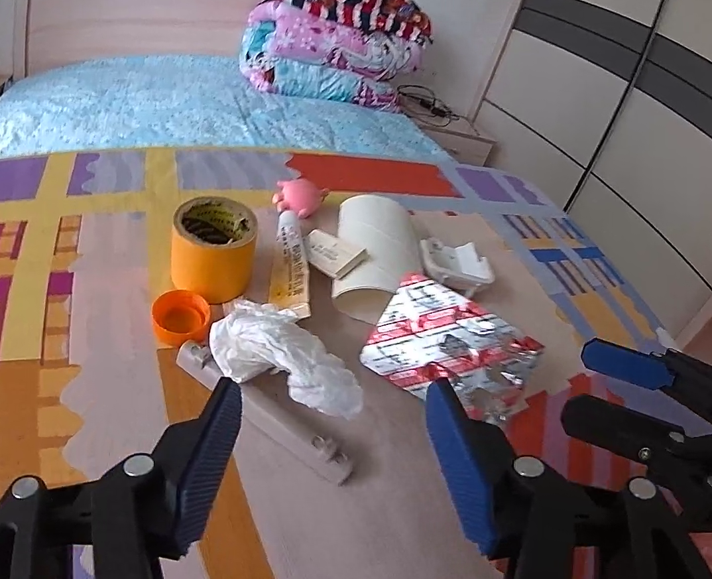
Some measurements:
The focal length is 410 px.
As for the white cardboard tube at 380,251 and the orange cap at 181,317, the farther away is the white cardboard tube.
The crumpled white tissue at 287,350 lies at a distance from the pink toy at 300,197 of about 0.161 m.
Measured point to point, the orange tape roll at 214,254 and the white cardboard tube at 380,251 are 0.101 m apart.
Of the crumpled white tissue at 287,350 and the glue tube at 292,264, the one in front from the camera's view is the crumpled white tissue.
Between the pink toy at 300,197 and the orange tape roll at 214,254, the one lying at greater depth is the pink toy.
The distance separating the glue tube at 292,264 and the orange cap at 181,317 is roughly 0.077 m.
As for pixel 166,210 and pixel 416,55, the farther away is pixel 416,55.
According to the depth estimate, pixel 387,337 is 0.218 m from the camera.
